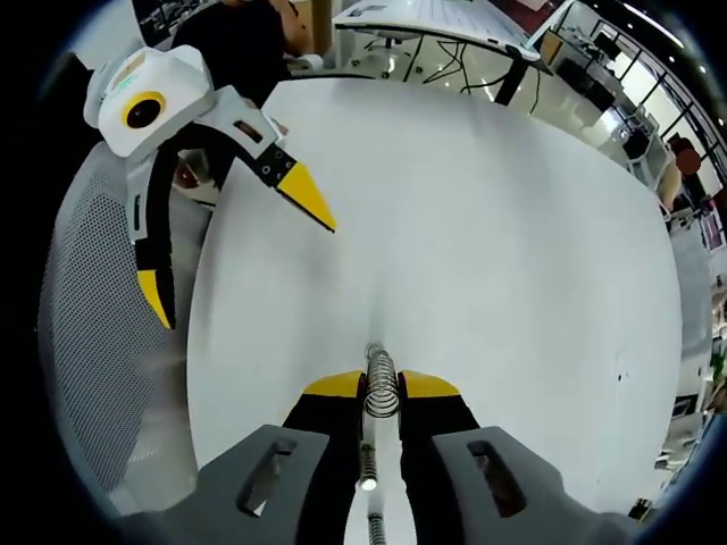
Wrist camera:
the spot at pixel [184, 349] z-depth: 195 millimeters
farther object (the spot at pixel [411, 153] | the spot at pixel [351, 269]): the spot at pixel [411, 153]
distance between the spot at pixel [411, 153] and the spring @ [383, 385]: 255 millimeters
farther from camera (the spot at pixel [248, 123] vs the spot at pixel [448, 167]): the spot at pixel [448, 167]
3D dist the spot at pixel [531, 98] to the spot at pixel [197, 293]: 3080 millimeters
